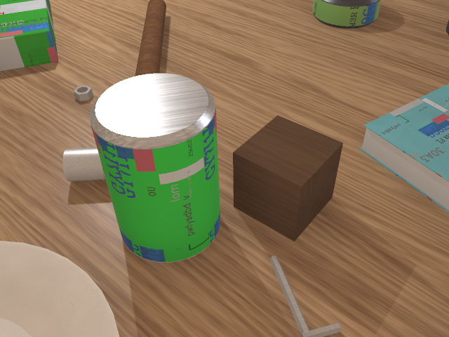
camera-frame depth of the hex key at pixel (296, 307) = 28 cm
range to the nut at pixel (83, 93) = 46 cm
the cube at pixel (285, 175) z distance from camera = 29 cm
